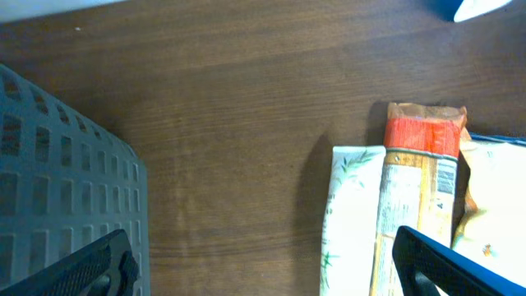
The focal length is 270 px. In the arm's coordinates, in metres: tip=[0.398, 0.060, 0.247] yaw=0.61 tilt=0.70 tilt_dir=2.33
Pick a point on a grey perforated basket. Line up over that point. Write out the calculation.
Grey perforated basket: at (74, 196)
Spot straight below the gripper: (286, 221)
Offset right in the image ~ -0.165 m
Offset up in the image ~ 0.021 m
Image right, in the arm's axes = (cos(yaw), sin(yaw)) = (cos(0.61), sin(0.61)) = (0.820, 0.573)
Image up, in the arm's axes = (-sin(yaw), cos(yaw)) = (-0.573, 0.820)
Move = offset right * image right + offset up * image up = -0.165 * (0.820, 0.573) + 0.021 * (-0.573, 0.820) = (-0.147, -0.077) m
Target = tip + move = (0.398, 0.060) + (-0.147, -0.077) = (0.251, -0.017) m
Length of the move = sqrt((-0.147)**2 + (-0.077)**2) = 0.166 m
Lined up to begin with (within 0.02 m)? 0.166 >= 0.02, so no
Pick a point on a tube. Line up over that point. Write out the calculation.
Tube: at (351, 212)
Spot straight below the gripper: (286, 221)
Offset right in the image ~ 0.073 m
Offset up in the image ~ 0.012 m
Image right, in the arm's axes = (cos(yaw), sin(yaw)) = (cos(0.61), sin(0.61)) = (0.820, 0.573)
Image up, in the arm's axes = (-sin(yaw), cos(yaw)) = (-0.573, 0.820)
Move = offset right * image right + offset up * image up = 0.073 * (0.820, 0.573) + 0.012 * (-0.573, 0.820) = (0.053, 0.052) m
Target = tip + move = (0.398, 0.060) + (0.053, 0.052) = (0.451, 0.112) m
Length of the move = sqrt(0.053**2 + 0.052**2) = 0.074 m
Lined up to begin with (within 0.02 m)? 0.074 >= 0.02, so no
